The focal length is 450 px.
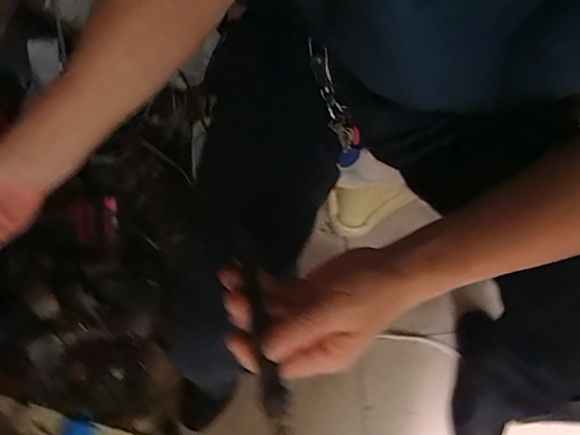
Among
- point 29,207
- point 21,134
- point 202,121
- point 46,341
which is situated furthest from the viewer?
point 202,121

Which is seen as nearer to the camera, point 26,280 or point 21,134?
point 21,134

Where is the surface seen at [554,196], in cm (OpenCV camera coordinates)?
(21.4, -1.7, 36.2)

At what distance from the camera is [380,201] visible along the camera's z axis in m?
0.834

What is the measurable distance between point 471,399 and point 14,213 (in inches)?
30.74

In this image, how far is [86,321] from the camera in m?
0.794

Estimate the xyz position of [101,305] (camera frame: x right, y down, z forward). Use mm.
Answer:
(-340, 160, 818)

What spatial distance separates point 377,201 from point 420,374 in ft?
1.203

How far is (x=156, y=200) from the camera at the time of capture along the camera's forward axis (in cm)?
89.4

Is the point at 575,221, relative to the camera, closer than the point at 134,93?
Yes

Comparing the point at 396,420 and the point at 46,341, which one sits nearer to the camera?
the point at 46,341

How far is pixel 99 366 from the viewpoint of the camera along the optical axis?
0.798 m

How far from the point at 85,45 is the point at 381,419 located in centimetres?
80.0

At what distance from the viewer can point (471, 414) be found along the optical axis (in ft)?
2.653

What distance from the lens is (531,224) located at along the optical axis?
14.36 inches

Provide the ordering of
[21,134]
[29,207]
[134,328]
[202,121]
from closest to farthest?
[21,134]
[29,207]
[134,328]
[202,121]

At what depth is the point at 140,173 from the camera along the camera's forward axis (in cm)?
90.2

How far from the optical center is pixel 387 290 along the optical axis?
34.1cm

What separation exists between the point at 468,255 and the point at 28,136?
0.410 meters

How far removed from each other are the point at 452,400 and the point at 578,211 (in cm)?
61.4

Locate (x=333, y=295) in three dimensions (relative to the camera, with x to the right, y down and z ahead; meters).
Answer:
(0.033, 0.057, 0.332)

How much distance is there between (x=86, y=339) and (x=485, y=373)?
66.8 cm

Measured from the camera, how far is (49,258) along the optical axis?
79.6 centimetres
